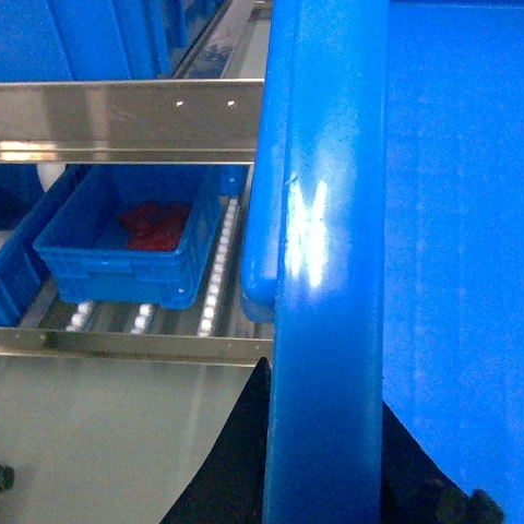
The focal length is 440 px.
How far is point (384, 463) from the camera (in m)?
0.077
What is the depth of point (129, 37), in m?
0.440
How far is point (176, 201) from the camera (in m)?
1.193
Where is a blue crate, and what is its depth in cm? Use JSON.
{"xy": [83, 223], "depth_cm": 106.3}
